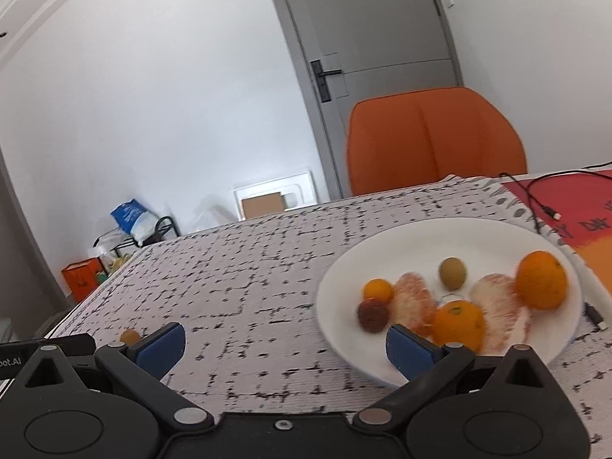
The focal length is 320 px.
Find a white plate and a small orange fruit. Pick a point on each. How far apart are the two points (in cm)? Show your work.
White plate: at (489, 246), depth ≈ 24.4 cm
Small orange fruit: at (376, 288), depth ≈ 24.4 cm
Difference across the image ≈ 11.8 cm
Depth difference = 24.4 - 24.4 = 0.0 cm
Total distance = sqrt(difference across the image^2 + depth difference^2) = sqrt(11.8^2 + 0.0^2) = 11.8 cm
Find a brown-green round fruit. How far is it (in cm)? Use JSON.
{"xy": [451, 271], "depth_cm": 23.3}
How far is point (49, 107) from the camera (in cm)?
169.1
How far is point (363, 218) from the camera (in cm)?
42.0
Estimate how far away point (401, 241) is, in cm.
28.7
